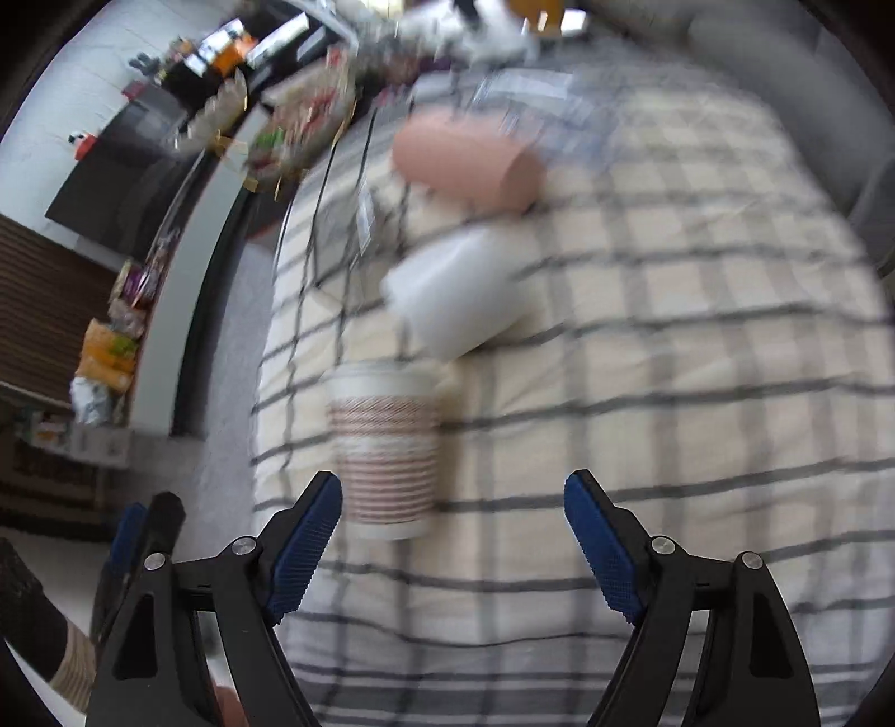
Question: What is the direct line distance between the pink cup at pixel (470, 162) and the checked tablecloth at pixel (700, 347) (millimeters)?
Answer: 189 mm

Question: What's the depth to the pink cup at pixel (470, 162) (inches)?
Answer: 7.9 in

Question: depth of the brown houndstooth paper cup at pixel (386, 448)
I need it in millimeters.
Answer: 164 mm

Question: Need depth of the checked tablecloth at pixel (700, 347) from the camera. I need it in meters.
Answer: 0.162 m

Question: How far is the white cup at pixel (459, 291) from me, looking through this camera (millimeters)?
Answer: 168 mm

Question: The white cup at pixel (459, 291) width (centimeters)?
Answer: 6.5 cm

